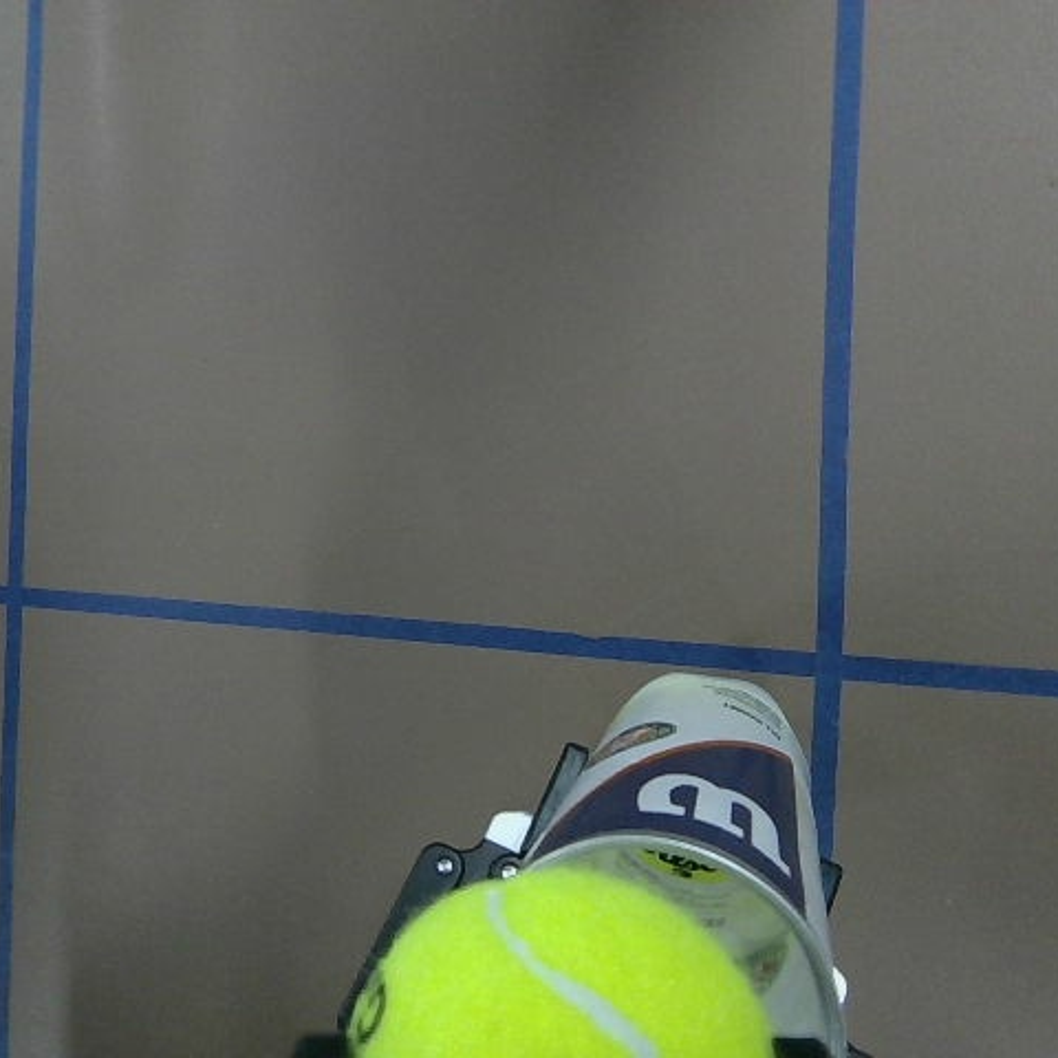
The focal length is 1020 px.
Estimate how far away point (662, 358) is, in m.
0.422
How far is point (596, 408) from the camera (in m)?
0.431
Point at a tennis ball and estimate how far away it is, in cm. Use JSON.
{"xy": [556, 959], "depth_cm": 12.1}
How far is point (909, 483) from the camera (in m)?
0.393
